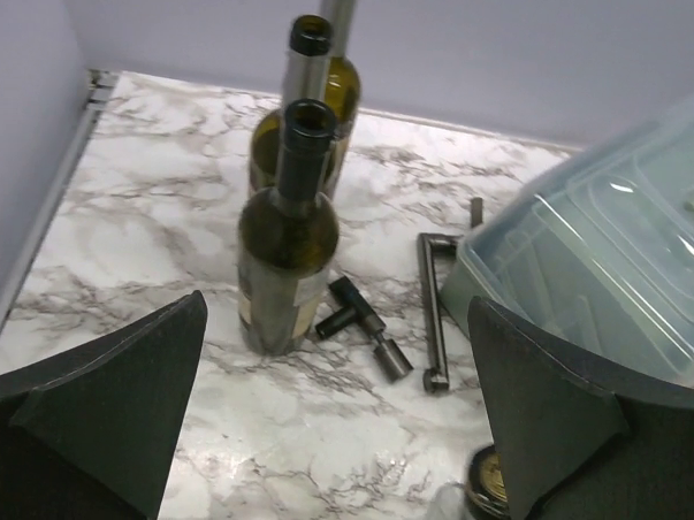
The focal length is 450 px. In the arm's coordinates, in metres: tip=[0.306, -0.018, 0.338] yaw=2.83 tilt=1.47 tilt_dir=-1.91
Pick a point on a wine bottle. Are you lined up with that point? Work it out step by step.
Wine bottle: at (344, 68)
Spot straight below the gripper: (275, 463)
Gap right in the picture ≈ 0.018 m
Gap up in the picture ≈ 0.282 m
Picture right, in the arm's axes = (cos(yaw), sin(yaw)) = (cos(2.83), sin(2.83)) = (-0.952, 0.307)
Picture up, in the arm's axes = (-sin(yaw), cos(yaw)) = (-0.307, -0.952)
Move = gap right × picture right + gap up × picture up = 0.018 × (-0.952, 0.307) + 0.282 × (-0.307, -0.952) = (-0.104, -0.263) m
Goal = tip + move = (0.306, -0.018) + (-0.104, -0.263) = (0.202, -0.281) m
Distance to move = √((-0.104)² + (-0.263)²) = 0.283 m
Lined up (within 0.02 m)? 0.283 ≥ 0.02, so no
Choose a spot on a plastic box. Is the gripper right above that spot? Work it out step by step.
Plastic box: at (604, 250)
Spot straight below the gripper: (275, 463)
Gap right in the picture ≈ 0.228 m
Gap up in the picture ≈ 0.126 m
Picture right, in the arm's axes = (cos(yaw), sin(yaw)) = (cos(2.83), sin(2.83)) = (-0.952, 0.307)
Picture up, in the arm's axes = (-sin(yaw), cos(yaw)) = (-0.307, -0.952)
Move = gap right × picture right + gap up × picture up = 0.228 × (-0.952, 0.307) + 0.126 × (-0.307, -0.952) = (-0.256, -0.050) m
Goal = tip + move = (0.306, -0.018) + (-0.256, -0.050) = (0.050, -0.068) m
Distance to move = √((-0.256)² + (-0.050)²) = 0.261 m
Lined up (within 0.02 m)? 0.261 ≥ 0.02, so no
